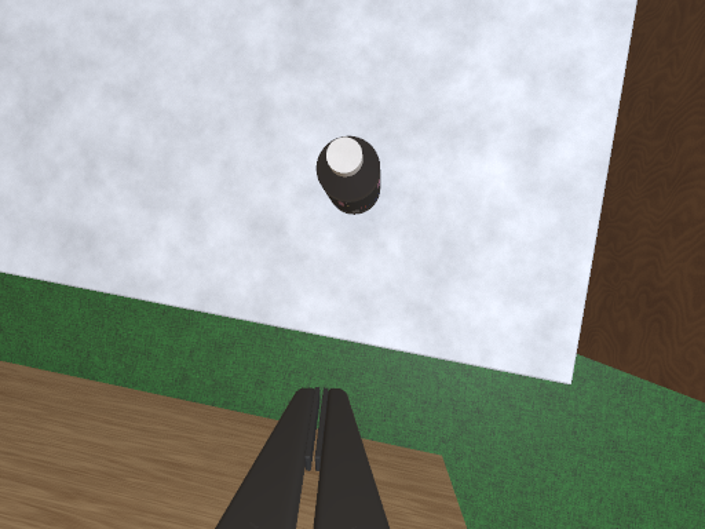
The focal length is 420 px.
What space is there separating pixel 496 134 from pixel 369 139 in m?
0.14

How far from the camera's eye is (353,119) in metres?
0.48

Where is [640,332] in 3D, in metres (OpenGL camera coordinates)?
(0.503, -0.119, -0.725)

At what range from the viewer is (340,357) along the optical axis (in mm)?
1086

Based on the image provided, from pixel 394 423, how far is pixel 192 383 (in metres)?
0.55

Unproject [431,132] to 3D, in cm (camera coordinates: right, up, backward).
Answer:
(8.9, 14.8, -46.9)

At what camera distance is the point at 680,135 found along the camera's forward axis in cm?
71.5

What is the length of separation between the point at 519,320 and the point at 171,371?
0.97 m

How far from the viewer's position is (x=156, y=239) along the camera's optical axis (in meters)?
0.49

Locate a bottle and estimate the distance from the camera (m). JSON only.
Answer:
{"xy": [350, 174], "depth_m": 0.351}

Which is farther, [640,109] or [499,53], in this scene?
[640,109]

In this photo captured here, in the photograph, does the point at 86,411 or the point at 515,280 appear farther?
the point at 86,411

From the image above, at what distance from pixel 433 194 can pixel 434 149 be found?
5.2cm

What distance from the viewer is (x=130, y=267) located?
19.21 inches

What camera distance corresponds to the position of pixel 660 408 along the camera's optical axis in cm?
102.8

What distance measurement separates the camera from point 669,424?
3.362ft

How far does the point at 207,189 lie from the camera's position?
485 millimetres

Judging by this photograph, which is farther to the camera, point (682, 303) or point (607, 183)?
point (607, 183)
